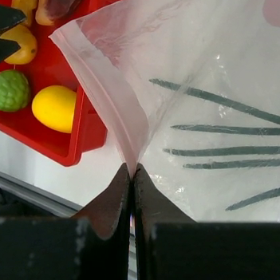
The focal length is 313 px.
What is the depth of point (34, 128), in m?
0.508
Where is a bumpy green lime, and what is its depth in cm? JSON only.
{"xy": [6, 90], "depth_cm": 52.6}
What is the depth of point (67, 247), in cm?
3.3
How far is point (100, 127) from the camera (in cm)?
46.2
